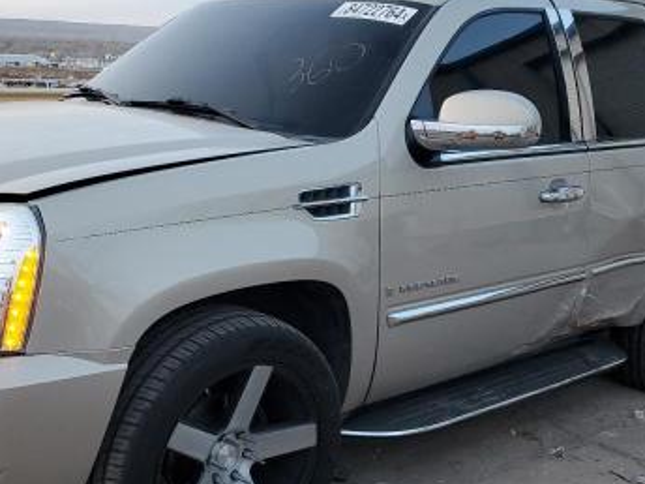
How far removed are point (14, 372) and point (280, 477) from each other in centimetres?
110

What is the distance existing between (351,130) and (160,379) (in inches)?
44.3

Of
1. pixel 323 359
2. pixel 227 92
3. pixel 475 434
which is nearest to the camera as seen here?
pixel 323 359

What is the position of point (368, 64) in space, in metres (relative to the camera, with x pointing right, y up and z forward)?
(0.16, 0.62, 3.53)

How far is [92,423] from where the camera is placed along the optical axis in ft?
8.23

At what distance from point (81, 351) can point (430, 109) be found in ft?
5.27

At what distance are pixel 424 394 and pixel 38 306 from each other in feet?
6.12

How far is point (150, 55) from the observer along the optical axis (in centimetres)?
420

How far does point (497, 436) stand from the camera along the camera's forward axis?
4.47 m

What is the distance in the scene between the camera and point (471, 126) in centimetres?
333

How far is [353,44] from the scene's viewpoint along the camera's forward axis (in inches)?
144

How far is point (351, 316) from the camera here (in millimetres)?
3253

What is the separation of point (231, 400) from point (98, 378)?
0.55 metres

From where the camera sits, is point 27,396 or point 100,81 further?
point 100,81

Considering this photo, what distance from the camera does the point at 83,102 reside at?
12.7 feet

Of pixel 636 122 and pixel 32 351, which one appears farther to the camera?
pixel 636 122

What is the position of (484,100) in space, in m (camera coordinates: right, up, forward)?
(0.54, 0.47, 3.36)

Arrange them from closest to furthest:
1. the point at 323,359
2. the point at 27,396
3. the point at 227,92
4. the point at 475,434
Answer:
1. the point at 27,396
2. the point at 323,359
3. the point at 227,92
4. the point at 475,434

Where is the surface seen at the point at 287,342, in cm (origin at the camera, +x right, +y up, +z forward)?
(-11, -30, 295)

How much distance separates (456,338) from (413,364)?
22cm

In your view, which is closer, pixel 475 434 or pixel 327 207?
pixel 327 207

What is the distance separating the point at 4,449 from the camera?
2.39 metres

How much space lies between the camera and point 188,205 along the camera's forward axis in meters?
2.74
